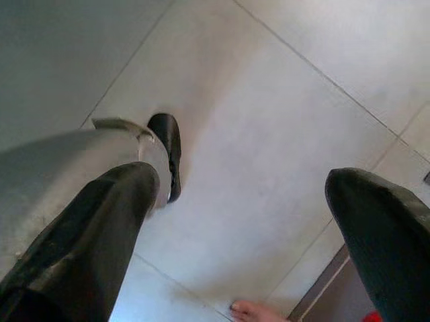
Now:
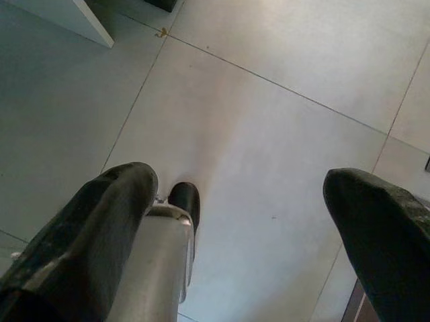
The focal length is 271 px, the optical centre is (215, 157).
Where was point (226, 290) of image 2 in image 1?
[197, 251]
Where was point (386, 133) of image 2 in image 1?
[397, 135]
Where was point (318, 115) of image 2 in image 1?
[334, 100]
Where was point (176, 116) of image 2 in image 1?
[185, 65]
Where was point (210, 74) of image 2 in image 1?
[232, 27]
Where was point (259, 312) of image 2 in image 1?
[224, 278]
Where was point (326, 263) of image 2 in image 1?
[301, 248]
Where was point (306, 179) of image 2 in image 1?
[303, 162]
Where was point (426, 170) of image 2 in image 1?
[425, 180]
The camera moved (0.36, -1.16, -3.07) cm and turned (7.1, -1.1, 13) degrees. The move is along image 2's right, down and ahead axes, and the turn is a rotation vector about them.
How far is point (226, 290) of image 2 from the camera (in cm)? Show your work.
In image 1: (197, 251)
Lens distortion: small
Without the rotation = (197, 251) rotated by (-7.1, 1.1, -13) degrees = (228, 291)
Disparity in x = 228 - 226 = 2 px, too small to triangulate
Depth: about 62.6 cm
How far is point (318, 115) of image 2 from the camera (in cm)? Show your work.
In image 1: (334, 100)
Lens distortion: small
Without the rotation = (334, 100) rotated by (-7.1, 1.1, -13) degrees = (325, 108)
Disparity in x = 325 - 318 = 7 px, too small to triangulate
Depth: about 62.9 cm
